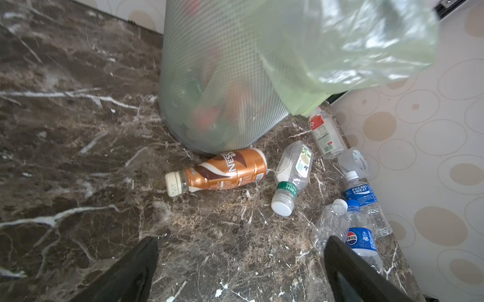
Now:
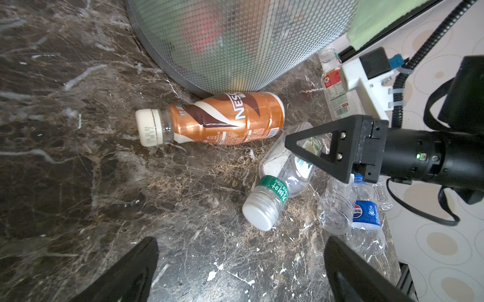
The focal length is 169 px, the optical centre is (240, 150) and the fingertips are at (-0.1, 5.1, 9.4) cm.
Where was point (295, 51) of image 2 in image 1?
[263, 124]
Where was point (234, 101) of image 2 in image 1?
[227, 159]
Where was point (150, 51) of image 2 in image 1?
[172, 132]
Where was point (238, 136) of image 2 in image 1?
[232, 183]
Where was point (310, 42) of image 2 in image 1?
[270, 119]
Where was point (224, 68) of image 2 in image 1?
[220, 138]
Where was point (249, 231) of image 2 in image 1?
[248, 257]
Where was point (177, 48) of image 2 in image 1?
[189, 129]
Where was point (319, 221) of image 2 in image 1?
[315, 249]
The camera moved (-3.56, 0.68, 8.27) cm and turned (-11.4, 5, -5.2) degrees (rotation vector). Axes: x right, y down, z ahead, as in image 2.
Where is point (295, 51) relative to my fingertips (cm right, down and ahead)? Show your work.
Same point in image 1: (263, 124)
Lens distortion: small
With the camera's turn undone = (263, 124) rotated by (11.4, -5, 5.2) degrees = (253, 90)
Disparity in x = 253 - 295 = -42 px
Pixels from centre = 253 - 240 = 13 px
Depth = (focal length * move right - pixels from centre * move ahead) / disparity = (169 * (-3.56) - 13 * 8.27) / (-42) = (-601.64 - 107.51) / (-42) = -709.15 / (-42) = 16.9 cm
Right of the camera: about 5.6 cm
Down from the camera: about -9.3 cm
From the fingertips = (right, down, depth) - fingertips = (5.6, -9.3, 16.9) - (-0.1, 5.1, 9.4) = (5.7, -14.4, 7.5) cm
Would closing now pinch that exact spot? no
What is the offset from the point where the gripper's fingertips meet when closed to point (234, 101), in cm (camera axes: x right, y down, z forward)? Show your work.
Same point in image 1: (227, 159)
Lens distortion: small, but non-square pixels can throw off triangulation
Depth by eye: about 17.9 cm
Right of the camera: about -0.6 cm
Down from the camera: about -4.9 cm
From the fingertips = (right, down, depth) - fingertips = (-0.6, -4.9, 17.9) - (-0.1, 5.1, 9.4) = (-0.5, -10.0, 8.5) cm
Would closing now pinch that exact spot? no
